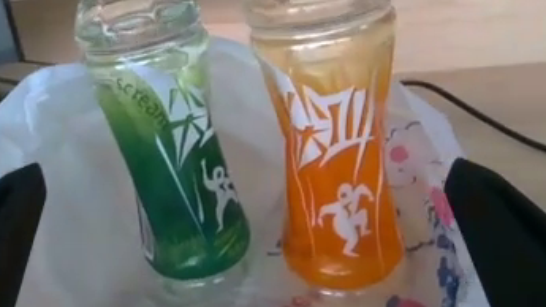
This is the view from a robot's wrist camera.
**Pick the nearer of the spot at 341,83 and the spot at 197,212.
Options: the spot at 341,83 | the spot at 197,212**
the spot at 341,83

**depth from camera for the spot at 65,105
Options: 110 millimetres | 282 millimetres | 176 millimetres**
282 millimetres

**How far is the spot at 201,79 from me, looking through this camera?
Options: 410 millimetres | 267 millimetres | 629 millimetres | 965 millimetres**
267 millimetres

**distance camera the spot at 230,16
Options: 1338 millimetres | 611 millimetres | 6421 millimetres | 2931 millimetres**
611 millimetres

